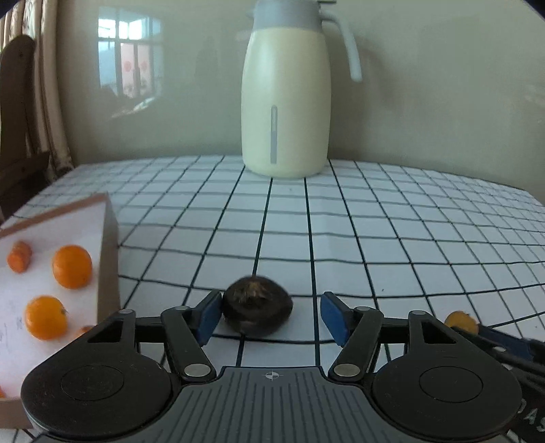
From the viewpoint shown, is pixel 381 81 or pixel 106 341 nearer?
pixel 106 341

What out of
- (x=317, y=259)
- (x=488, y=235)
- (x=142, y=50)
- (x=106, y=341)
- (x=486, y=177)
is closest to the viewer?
(x=106, y=341)

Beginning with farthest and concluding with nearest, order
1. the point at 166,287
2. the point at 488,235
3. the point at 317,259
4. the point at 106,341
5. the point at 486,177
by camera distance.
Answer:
the point at 486,177
the point at 488,235
the point at 317,259
the point at 166,287
the point at 106,341

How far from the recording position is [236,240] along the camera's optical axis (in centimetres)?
24.0

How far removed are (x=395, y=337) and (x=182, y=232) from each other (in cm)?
21.9

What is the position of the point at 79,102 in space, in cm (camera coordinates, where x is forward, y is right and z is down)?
(41.1, -45.9, -31.9)

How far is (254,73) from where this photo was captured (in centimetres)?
28.8

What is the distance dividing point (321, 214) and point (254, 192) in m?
0.10

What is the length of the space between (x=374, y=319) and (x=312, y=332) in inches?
3.00

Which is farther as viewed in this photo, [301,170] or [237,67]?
[237,67]

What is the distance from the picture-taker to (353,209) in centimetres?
28.9

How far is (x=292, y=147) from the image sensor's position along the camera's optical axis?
0.33m

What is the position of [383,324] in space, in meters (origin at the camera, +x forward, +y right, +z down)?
(0.086, 0.043, 0.034)

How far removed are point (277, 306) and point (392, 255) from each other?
0.472ft

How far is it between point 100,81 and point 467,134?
0.81 meters

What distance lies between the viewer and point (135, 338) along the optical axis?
0.07m

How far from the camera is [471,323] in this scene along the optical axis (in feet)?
0.40

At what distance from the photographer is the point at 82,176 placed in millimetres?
401

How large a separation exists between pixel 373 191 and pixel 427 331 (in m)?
0.29

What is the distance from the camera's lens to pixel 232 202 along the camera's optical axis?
300mm

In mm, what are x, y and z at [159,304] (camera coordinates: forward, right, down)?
(172, -84, 52)

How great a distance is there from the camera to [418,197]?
1.065 ft
